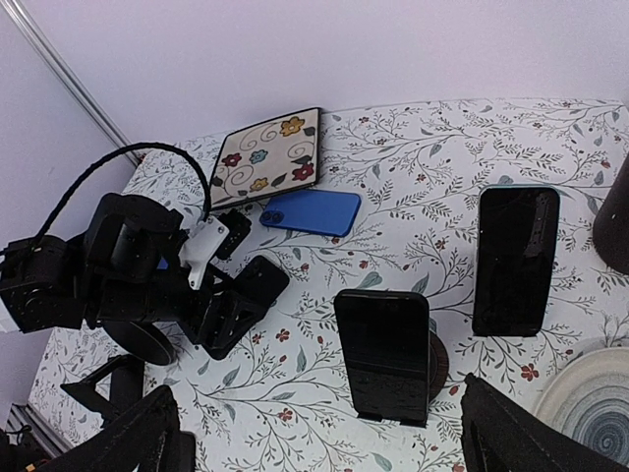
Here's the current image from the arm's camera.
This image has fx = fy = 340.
Between pixel (192, 436) and pixel (451, 32), which is at greater depth? Tell me briefly.

Looks like pixel (451, 32).

how about pixel (95, 159), is it farther than 460 millimetres from the camera
Answer yes or no.

yes

what is distance of pixel (105, 103) to the camera
Answer in a sentence.

It's 701 millimetres away.

Looking at this photo, what's the depth of pixel (395, 373)? Tell me briefly.

Around 250 millimetres.

